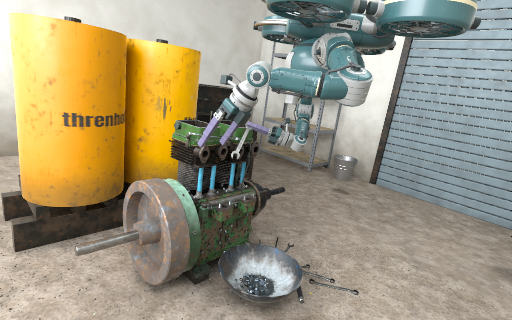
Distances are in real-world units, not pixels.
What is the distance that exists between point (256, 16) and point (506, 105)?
3.240m

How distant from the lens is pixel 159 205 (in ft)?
3.769

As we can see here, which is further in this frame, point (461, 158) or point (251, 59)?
point (251, 59)

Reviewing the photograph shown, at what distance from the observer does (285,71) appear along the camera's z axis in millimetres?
673

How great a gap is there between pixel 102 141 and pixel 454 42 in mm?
3154

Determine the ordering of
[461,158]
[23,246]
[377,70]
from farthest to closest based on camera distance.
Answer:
[377,70] → [461,158] → [23,246]

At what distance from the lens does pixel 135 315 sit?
3.770ft

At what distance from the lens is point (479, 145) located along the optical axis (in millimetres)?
2712

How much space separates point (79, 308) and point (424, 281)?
1.735 m

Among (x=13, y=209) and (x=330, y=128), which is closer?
(x=13, y=209)

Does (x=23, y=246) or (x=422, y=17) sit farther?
(x=23, y=246)

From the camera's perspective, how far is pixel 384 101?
329.5cm

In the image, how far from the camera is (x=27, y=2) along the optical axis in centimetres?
247.9

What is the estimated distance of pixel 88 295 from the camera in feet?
3.984

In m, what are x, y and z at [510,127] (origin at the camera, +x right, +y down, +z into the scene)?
(2.238, -0.286, 2.542)

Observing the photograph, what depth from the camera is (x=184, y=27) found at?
11.589 ft

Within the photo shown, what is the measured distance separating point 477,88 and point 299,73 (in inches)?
112.97

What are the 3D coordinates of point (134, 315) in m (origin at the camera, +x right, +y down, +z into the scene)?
(-0.483, 0.618, 1.148)

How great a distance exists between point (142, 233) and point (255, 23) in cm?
102.0

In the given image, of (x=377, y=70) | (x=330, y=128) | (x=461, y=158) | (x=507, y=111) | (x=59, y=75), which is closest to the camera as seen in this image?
(x=59, y=75)

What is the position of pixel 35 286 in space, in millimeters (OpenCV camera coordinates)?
(-932, 535, 1222)

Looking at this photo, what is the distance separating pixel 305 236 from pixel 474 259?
3.837 ft

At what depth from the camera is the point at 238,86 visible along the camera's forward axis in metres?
0.720
